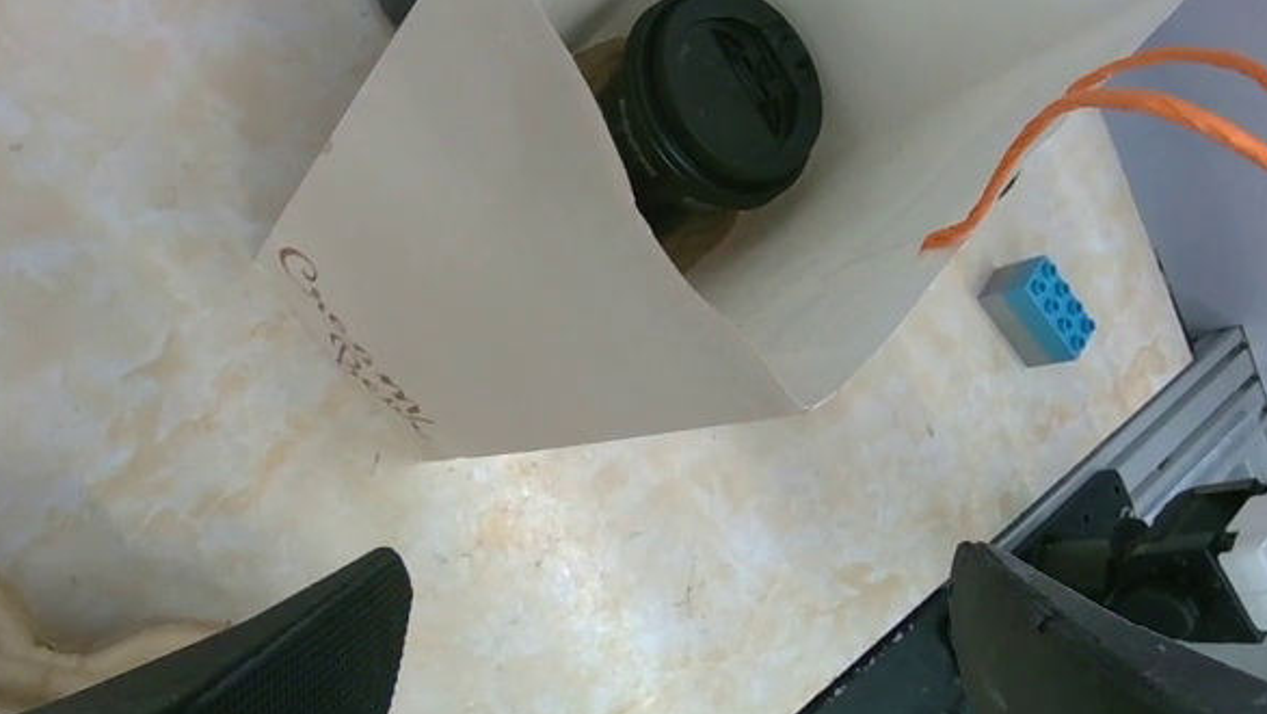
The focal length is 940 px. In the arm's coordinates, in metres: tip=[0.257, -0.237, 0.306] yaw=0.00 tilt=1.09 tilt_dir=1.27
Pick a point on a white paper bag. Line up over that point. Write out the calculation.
White paper bag: at (489, 288)
Going straight down, the gripper lands at: (340, 571)
Offset right in the image ≈ 0.001 m
Offset up in the image ≈ 0.074 m
Image right, in the arm's axes = (cos(yaw), sin(yaw)) = (cos(0.00), sin(0.00)) = (1.000, 0.000)
Image up, in the arm's axes = (-sin(yaw), cos(yaw)) = (0.000, 1.000)
Move = offset right × image right + offset up × image up = 0.001 × (1.000, 0.000) + 0.074 × (0.000, 1.000) = (0.001, 0.074) m
New position = tip + move = (0.257, -0.237) + (0.001, 0.074) = (0.258, -0.163) m
Length of the move = √(0.001² + 0.074²) = 0.074 m
Already lined up (within 0.02 m)? 0.074 ≥ 0.02, so no
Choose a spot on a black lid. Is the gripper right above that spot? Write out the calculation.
Black lid: at (718, 57)
Going straight down, the gripper lands at: (340, 571)
Offset right in the image ≈ 0.108 m
Offset up in the image ≈ 0.201 m
Image right, in the arm's axes = (cos(yaw), sin(yaw)) = (cos(0.00), sin(0.00)) = (1.000, 0.000)
Image up, in the arm's axes = (-sin(yaw), cos(yaw)) = (0.000, 1.000)
Move = offset right × image right + offset up × image up = 0.108 × (1.000, 0.000) + 0.201 × (0.000, 1.000) = (0.108, 0.201) m
New position = tip + move = (0.257, -0.237) + (0.108, 0.201) = (0.365, -0.036) m
Length of the move = √(0.108² + 0.201²) = 0.228 m
Lined up (within 0.02 m)? 0.228 ≥ 0.02, so no
